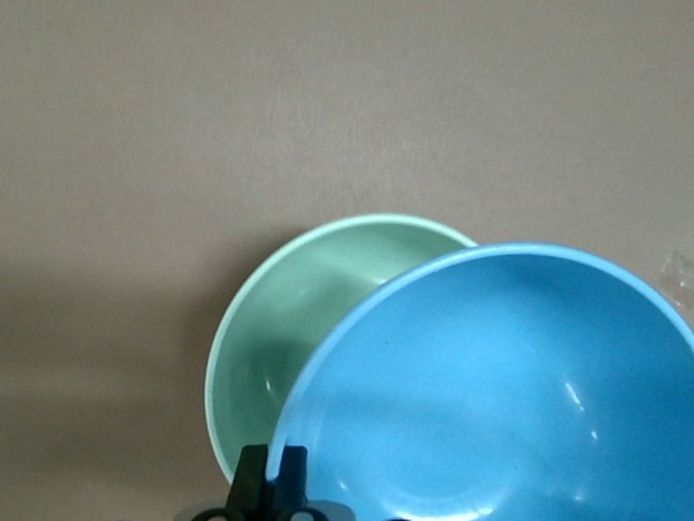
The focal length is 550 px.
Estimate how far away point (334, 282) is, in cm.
24.6
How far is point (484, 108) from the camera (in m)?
0.27
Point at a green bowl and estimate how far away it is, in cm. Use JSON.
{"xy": [290, 350], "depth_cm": 25.1}
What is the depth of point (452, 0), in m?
0.26
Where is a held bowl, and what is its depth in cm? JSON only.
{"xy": [518, 419], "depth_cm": 16.9}
